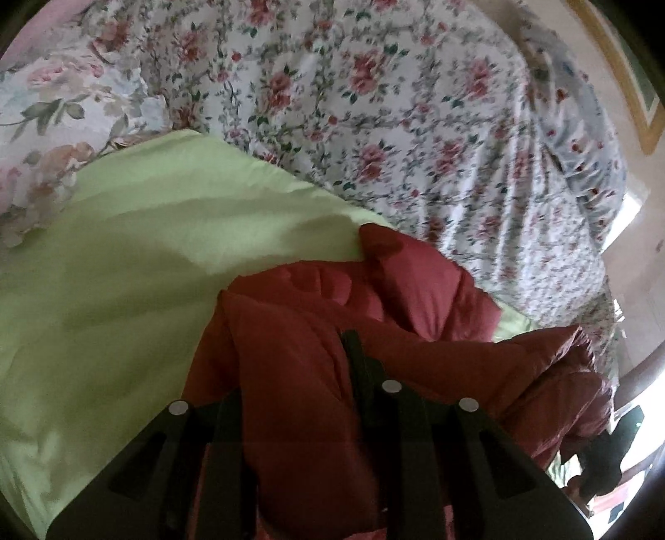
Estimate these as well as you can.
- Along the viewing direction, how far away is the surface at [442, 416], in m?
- 0.070 metres
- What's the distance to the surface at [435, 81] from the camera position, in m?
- 0.206 metres
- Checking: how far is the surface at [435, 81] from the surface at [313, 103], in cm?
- 14.6 centimetres
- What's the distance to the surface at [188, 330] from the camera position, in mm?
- 194 millimetres
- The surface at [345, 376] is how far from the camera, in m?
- 0.093 metres
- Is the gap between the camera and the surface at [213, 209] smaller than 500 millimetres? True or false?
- True
